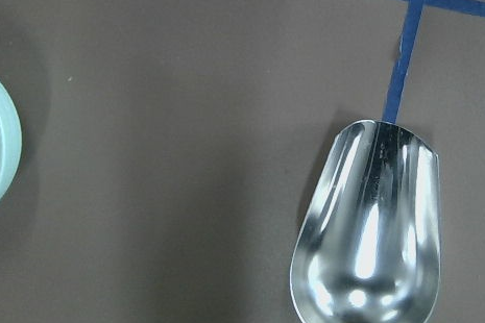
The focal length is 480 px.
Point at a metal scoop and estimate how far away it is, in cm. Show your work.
Pixel: (364, 273)
Edges: (296, 243), (439, 243)
Size in the image = 439 − 296 = 143 px
Physical size ≈ 9.5 cm
Depth = focal length × physical size / size in the image = 480 × 9.5 / 143 = 31.9 cm
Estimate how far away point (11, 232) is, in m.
0.348
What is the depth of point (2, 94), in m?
0.319
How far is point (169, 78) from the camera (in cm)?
33.6
